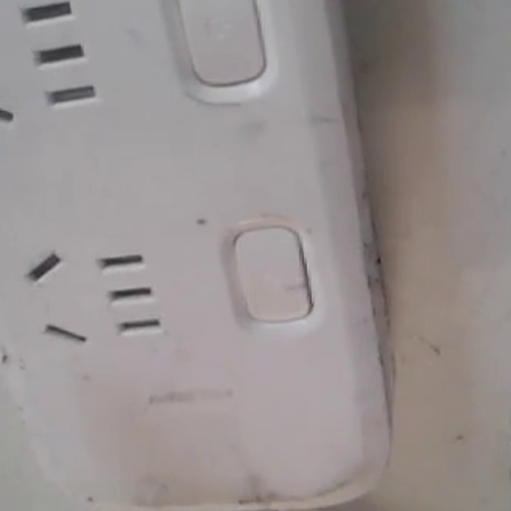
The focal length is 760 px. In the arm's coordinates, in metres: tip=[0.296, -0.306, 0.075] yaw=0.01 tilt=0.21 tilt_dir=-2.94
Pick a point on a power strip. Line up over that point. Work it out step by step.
Power strip: pixel (125, 47)
Spot straight below the gripper: (270, 369)
Gap right in the image ≈ -0.022 m
Gap up in the image ≈ 0.055 m
Image right, in the arm's axes = (cos(yaw), sin(yaw)) = (cos(0.01), sin(0.01)) = (1.000, 0.010)
Image up, in the arm's axes = (-sin(yaw), cos(yaw)) = (-0.010, 1.000)
Move = gap right × image right + gap up × image up = -0.022 × (1.000, 0.010) + 0.055 × (-0.010, 1.000) = (-0.023, 0.055) m
Goal = tip + move = (0.296, -0.306) + (-0.023, 0.055) = (0.273, -0.251) m
Distance to move = √((-0.023)² + 0.055²) = 0.060 m
Already lined up (within 0.02 m)? 0.060 ≥ 0.02, so no
